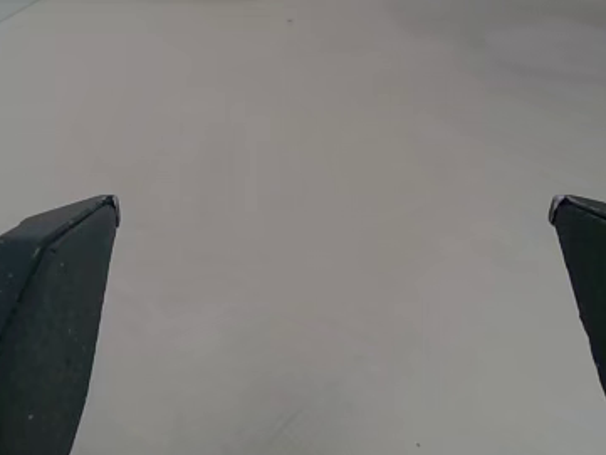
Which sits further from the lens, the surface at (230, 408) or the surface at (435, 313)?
the surface at (435, 313)
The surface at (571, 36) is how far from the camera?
0.393 m
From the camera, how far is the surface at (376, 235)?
0.262 m
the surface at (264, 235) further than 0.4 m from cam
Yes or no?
no
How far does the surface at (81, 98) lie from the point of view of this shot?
0.306 m
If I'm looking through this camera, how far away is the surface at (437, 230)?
0.268 m
